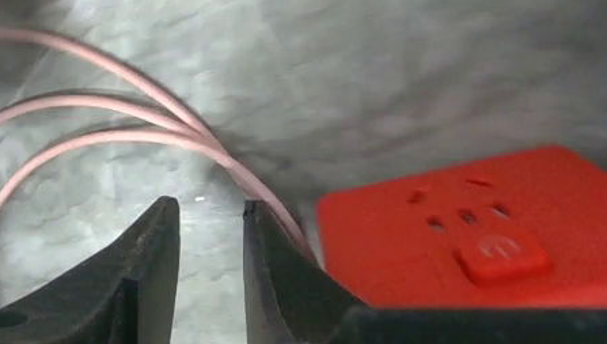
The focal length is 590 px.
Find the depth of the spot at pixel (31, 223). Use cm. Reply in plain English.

In camera coordinates, the spot at pixel (31, 223) has a depth of 17.6 cm.

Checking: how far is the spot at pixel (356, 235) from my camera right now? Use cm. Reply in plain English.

The spot at pixel (356, 235) has a depth from the camera of 12.9 cm.

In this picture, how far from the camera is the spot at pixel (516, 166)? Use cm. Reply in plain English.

The depth of the spot at pixel (516, 166) is 14.0 cm.

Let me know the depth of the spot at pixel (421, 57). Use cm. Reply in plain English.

The spot at pixel (421, 57) sits 14.3 cm from the camera.

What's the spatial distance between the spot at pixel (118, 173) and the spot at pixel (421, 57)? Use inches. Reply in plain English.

Between the spot at pixel (118, 173) and the spot at pixel (421, 57), the distance is 3.5 in.

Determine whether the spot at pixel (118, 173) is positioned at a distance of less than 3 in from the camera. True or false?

false

